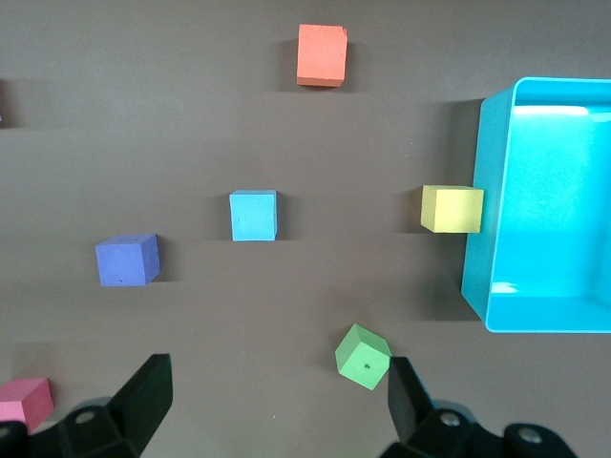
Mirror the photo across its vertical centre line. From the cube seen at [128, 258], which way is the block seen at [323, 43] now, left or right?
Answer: left
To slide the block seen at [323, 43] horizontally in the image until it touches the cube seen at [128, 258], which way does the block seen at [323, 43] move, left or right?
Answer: left
